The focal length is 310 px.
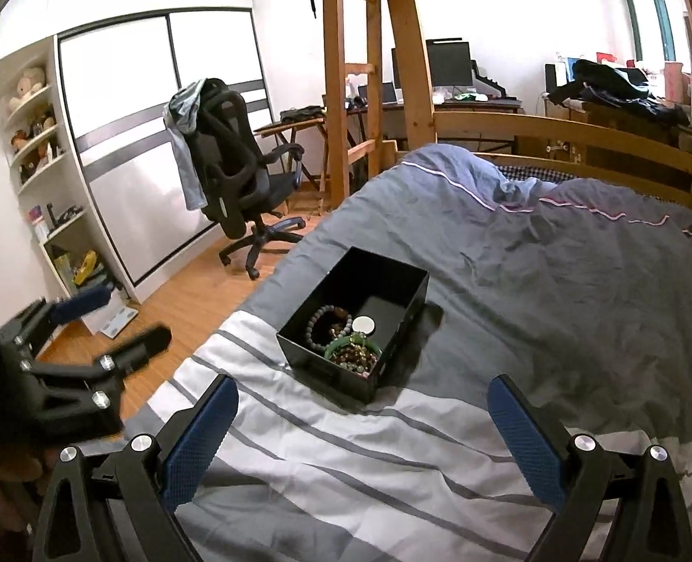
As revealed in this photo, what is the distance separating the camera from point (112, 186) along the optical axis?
1.452m

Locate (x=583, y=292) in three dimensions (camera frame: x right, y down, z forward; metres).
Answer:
(0.353, 0.013, 0.360)

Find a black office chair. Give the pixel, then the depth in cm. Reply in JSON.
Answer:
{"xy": [235, 171], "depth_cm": 143.5}

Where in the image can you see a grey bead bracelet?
[321, 321]

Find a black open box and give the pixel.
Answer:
(404, 296)

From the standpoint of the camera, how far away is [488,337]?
0.347m

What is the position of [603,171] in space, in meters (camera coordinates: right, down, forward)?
(0.823, -0.371, 0.689)

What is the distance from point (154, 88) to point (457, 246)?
2.229 m

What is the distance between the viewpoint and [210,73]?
184.8cm

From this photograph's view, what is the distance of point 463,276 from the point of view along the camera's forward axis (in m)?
0.445

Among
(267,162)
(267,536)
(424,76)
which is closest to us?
(267,536)

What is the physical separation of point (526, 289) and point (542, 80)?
194.3cm

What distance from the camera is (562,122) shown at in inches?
26.84

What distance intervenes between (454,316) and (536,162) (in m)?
0.750

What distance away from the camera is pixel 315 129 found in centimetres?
229.5

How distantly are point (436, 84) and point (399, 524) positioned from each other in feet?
7.076

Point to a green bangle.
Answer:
[350, 346]

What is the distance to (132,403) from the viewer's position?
41.66 inches

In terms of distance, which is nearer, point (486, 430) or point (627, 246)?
point (486, 430)

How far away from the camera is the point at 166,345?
0.516 feet

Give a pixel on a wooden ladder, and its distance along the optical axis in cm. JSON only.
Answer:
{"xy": [335, 97], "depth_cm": 69.5}

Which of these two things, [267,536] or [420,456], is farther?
[420,456]
